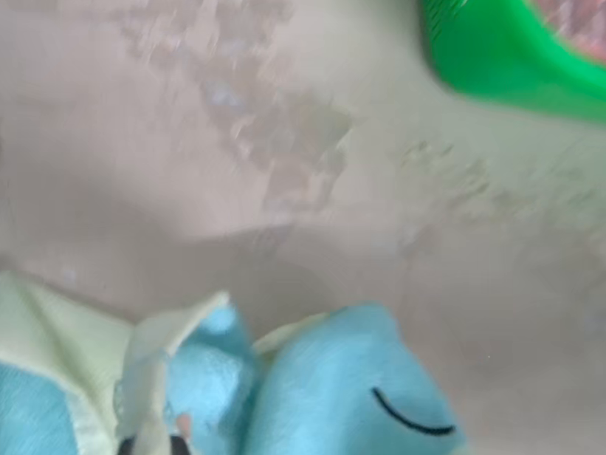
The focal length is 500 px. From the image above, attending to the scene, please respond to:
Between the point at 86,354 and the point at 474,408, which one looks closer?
the point at 86,354

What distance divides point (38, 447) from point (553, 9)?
407 mm

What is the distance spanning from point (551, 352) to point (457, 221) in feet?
0.298

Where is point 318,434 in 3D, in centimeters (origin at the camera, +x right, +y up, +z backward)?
(0.2, -7.6, -22.6)

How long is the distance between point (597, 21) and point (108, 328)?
1.252 ft

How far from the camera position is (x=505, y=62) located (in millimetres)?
339

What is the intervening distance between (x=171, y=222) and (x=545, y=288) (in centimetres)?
25.6

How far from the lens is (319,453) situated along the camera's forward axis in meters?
0.223

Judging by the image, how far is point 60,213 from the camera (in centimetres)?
24.7

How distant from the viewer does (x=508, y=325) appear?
14.81 inches

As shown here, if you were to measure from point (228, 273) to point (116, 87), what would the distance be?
122mm

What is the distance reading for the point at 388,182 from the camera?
355mm

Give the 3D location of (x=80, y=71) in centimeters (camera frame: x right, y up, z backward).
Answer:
(-13.0, 8.5, -26.4)

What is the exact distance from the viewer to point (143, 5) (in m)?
0.291

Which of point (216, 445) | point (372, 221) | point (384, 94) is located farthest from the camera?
point (384, 94)

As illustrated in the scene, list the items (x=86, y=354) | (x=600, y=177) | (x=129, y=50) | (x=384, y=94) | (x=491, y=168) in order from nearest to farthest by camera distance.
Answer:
(x=86, y=354) → (x=129, y=50) → (x=384, y=94) → (x=491, y=168) → (x=600, y=177)

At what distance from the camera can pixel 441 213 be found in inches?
14.57

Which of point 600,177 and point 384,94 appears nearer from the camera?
point 384,94

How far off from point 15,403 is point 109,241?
8.5 cm

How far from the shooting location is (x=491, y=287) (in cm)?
37.6

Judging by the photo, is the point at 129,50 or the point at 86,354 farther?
the point at 129,50

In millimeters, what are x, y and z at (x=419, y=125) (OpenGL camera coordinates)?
(76, 69, -377)

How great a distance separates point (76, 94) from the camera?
26.1cm
